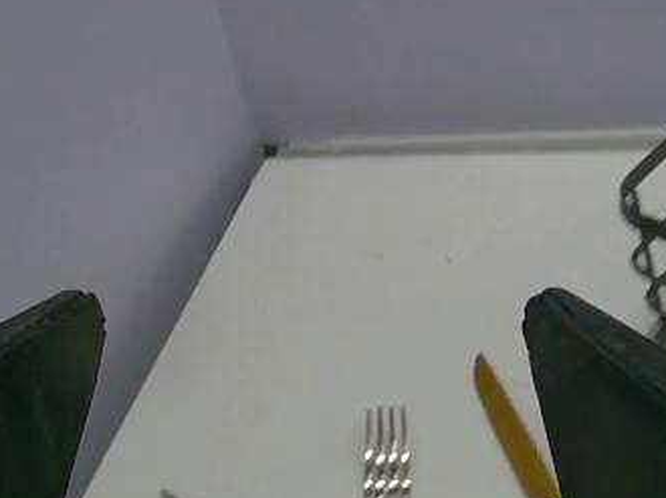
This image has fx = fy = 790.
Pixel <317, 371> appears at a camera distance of 48.5 cm.
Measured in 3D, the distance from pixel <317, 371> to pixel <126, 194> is 18.1 cm.
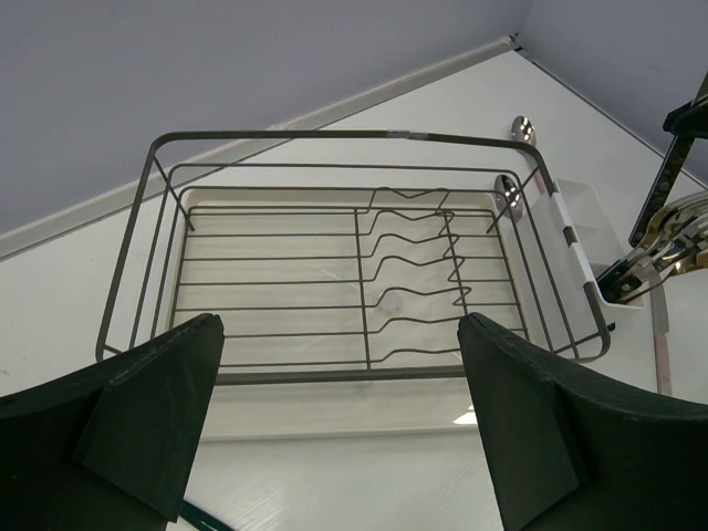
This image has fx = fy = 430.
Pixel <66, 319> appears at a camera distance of 45.8 cm.
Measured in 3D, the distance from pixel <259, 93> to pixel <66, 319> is 36.9 cm.
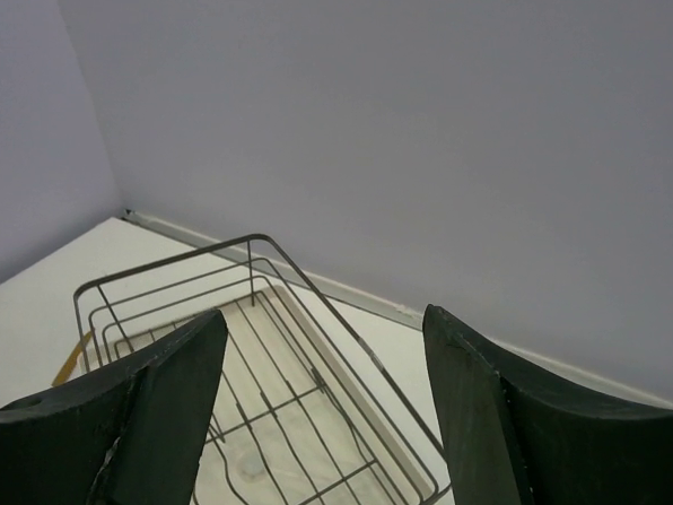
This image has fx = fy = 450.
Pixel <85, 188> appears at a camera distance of 84.0 cm.
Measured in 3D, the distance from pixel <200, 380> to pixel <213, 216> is 73.0 cm.
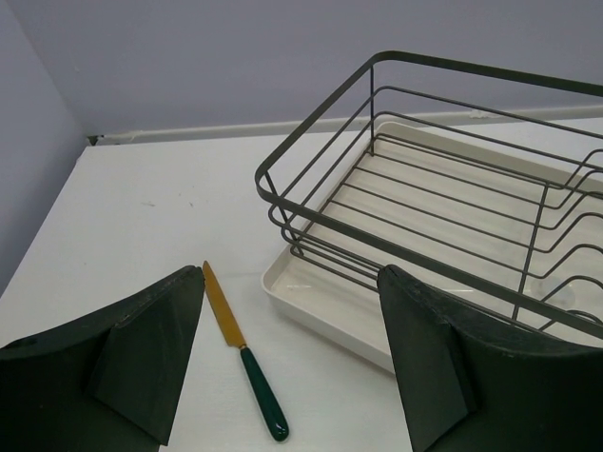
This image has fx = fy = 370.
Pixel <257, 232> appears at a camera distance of 42.3 cm.
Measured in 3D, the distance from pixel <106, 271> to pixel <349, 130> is 37.7 cm.
